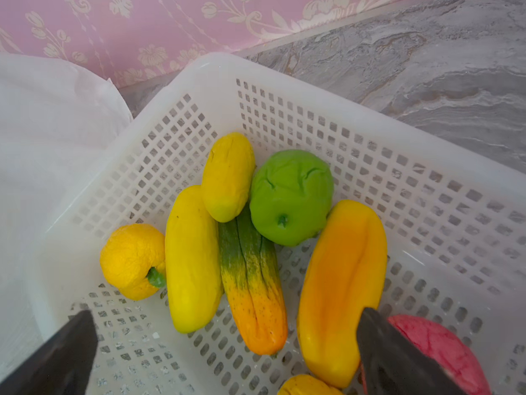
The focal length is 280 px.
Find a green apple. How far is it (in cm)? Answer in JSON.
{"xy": [292, 196], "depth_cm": 21.6}
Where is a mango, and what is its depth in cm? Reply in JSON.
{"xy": [342, 287], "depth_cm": 20.7}
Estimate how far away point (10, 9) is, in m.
0.405
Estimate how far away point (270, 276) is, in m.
0.229
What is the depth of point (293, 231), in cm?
22.6
